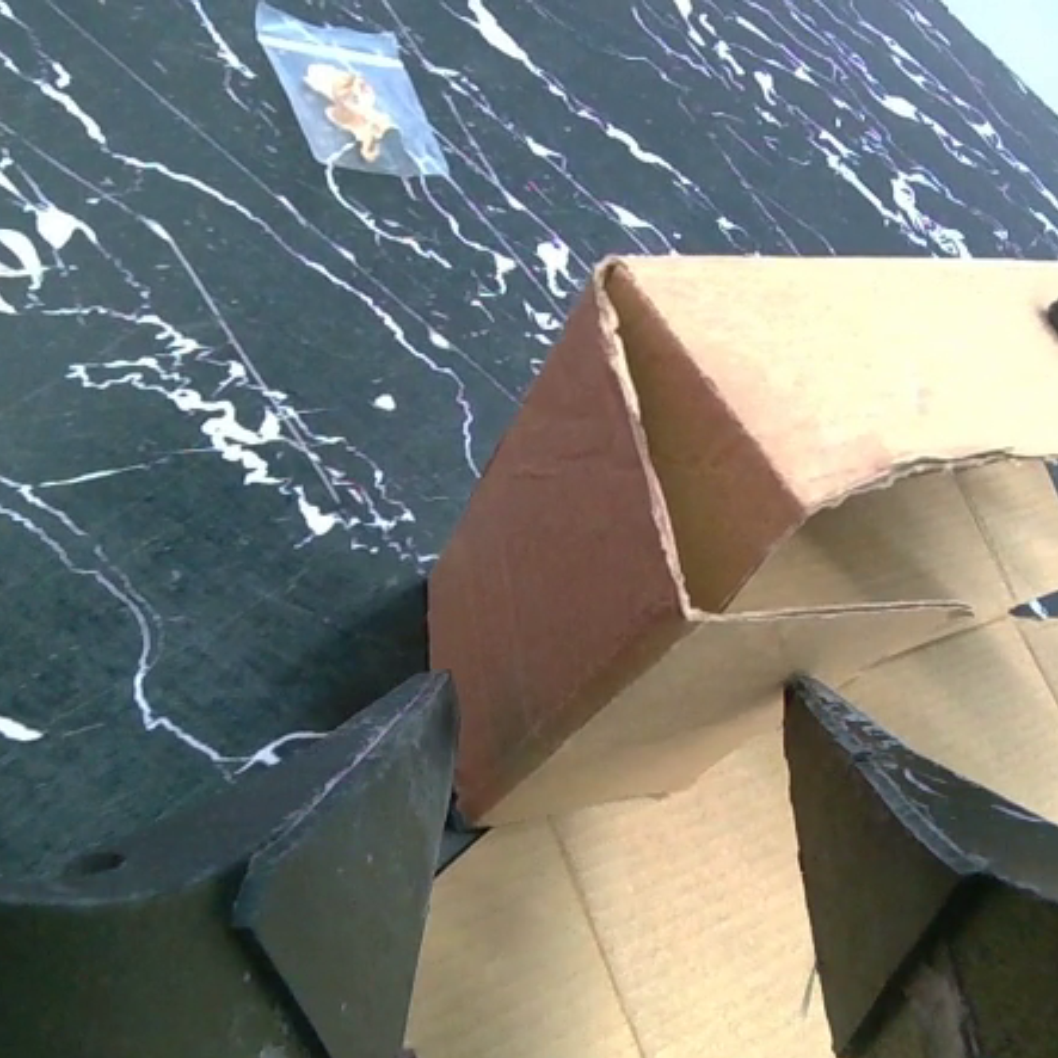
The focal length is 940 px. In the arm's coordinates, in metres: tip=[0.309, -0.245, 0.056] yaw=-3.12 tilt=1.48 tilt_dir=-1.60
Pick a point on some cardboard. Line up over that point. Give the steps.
Cardboard: at (696, 514)
Going straight down, the gripper lands at: (614, 702)
Offset right in the picture ≈ -0.012 m (measured parallel to the ground, though from here the point appears right of the landing spot)
Offset up in the picture ≈ 0.003 m
Picture right, in the arm's axes = (cos(yaw), sin(yaw)) = (cos(-3.12), sin(-3.12)) = (-1.000, -0.022)
Picture up, in the arm's axes = (-sin(yaw), cos(yaw)) = (0.022, -1.000)
Move = offset right × picture right + offset up × picture up = -0.012 × (-1.000, -0.022) + 0.003 × (0.022, -1.000) = (0.012, -0.003) m
New position = tip + move = (0.309, -0.245) + (0.012, -0.003) = (0.321, -0.248) m
Length of the move = √(0.012² + (-0.003)²) = 0.012 m
Lined up to begin with (within 0.02 m)? 0.012 < 0.02, so yes
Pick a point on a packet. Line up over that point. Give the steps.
Packet: at (345, 77)
Going straight down, the gripper lands at: (614, 702)
Offset right in the picture ≈ -0.069 m
Offset up in the picture ≈ 0.192 m
Picture right, in the arm's axes = (cos(yaw), sin(yaw)) = (cos(-3.12), sin(-3.12)) = (-1.000, -0.022)
Picture up, in the arm's axes = (-sin(yaw), cos(yaw)) = (0.022, -1.000)
Move = offset right × picture right + offset up × picture up = -0.069 × (-1.000, -0.022) + 0.192 × (0.022, -1.000) = (0.073, -0.190) m
New position = tip + move = (0.309, -0.245) + (0.073, -0.190) = (0.382, -0.435) m
Length of the move = √(0.073² + (-0.190)²) = 0.204 m
Lined up to begin with (within 0.02 m)? 0.204 ≥ 0.02, so no
